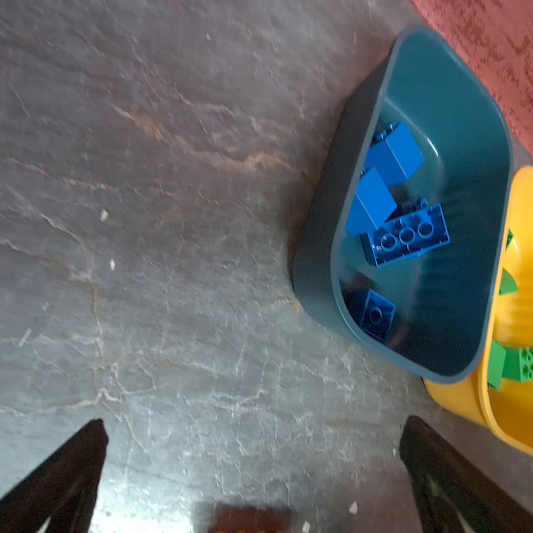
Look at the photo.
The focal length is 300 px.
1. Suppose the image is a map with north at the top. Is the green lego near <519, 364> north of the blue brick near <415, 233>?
No
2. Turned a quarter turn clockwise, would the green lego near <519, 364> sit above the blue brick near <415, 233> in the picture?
No
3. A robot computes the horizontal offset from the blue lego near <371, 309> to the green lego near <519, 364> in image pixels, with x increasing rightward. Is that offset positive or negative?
Positive
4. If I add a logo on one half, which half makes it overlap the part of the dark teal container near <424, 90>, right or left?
Right
